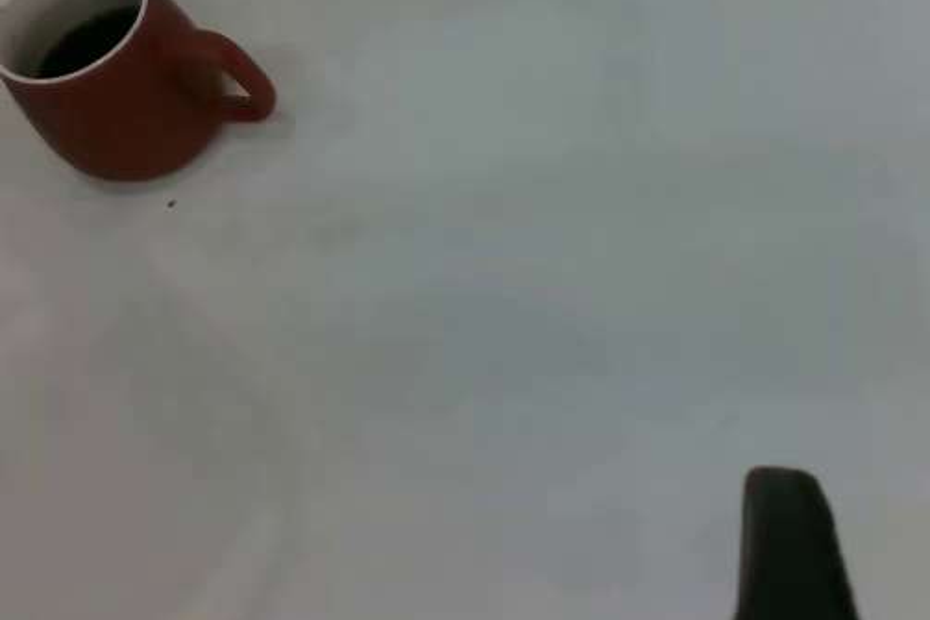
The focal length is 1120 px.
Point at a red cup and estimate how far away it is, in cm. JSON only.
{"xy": [102, 82], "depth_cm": 54.4}
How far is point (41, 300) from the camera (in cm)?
57.3
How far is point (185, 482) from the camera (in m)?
0.52
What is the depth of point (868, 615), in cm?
45.5
